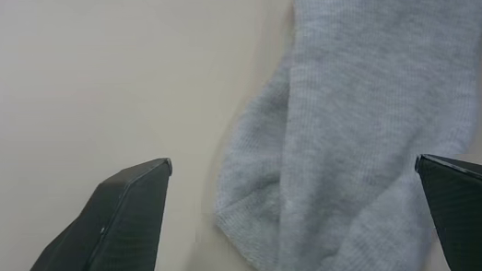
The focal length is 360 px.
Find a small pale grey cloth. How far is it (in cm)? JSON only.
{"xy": [323, 207], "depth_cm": 12.2}
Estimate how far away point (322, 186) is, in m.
0.12
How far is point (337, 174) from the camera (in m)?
0.12
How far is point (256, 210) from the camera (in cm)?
12.9
